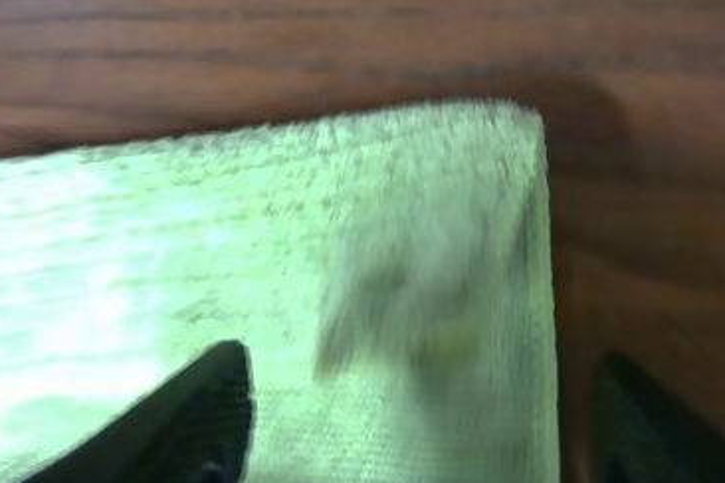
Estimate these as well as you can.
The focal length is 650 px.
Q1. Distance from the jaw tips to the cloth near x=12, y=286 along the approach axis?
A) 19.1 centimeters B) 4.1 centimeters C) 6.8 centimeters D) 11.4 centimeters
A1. C

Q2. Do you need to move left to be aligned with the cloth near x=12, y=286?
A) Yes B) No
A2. A

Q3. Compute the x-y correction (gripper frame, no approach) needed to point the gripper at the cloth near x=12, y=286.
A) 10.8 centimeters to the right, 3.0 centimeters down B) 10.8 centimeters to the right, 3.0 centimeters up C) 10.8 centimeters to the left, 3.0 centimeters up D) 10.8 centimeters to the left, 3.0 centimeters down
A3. D

